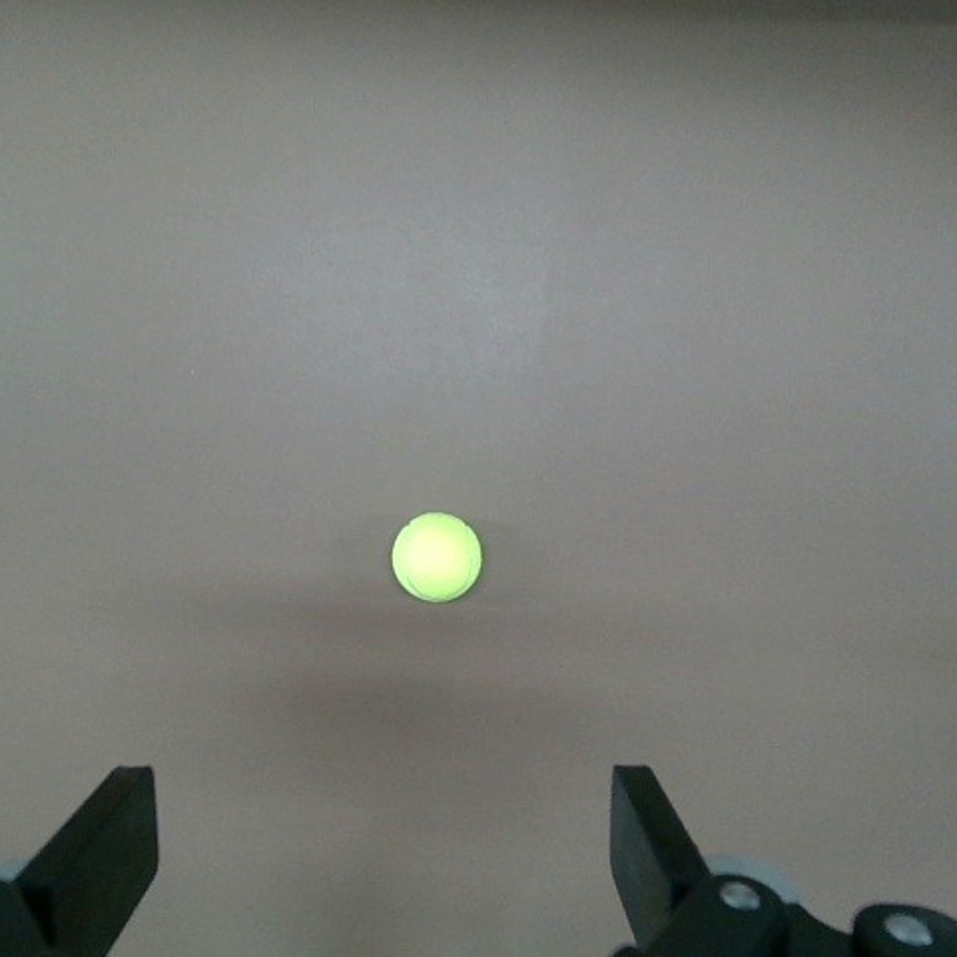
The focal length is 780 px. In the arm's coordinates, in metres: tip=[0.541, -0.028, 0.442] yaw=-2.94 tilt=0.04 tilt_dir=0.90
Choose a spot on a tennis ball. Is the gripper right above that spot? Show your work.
Tennis ball: pixel (435, 549)
Going straight down, the gripper lands at: (439, 502)
Error right in the image ≈ -0.002 m
Error up in the image ≈ -0.027 m
Image right, in the arm's axes = (cos(yaw), sin(yaw)) = (cos(-2.94), sin(-2.94)) = (-0.980, -0.200)
Image up, in the arm's axes = (-sin(yaw), cos(yaw)) = (0.200, -0.980)
Move = error right × image right + error up × image up = -0.002 × (-0.980, -0.200) + (-0.027) × (0.200, -0.980) = (-0.003, 0.027) m
Goal = tip + move = (0.541, -0.028) + (-0.003, 0.027) = (0.538, -0.001) m
Distance to move = √((-0.003)² + 0.027²) = 0.027 m
Lined up (within 0.02 m)? 0.027 ≥ 0.02, so no
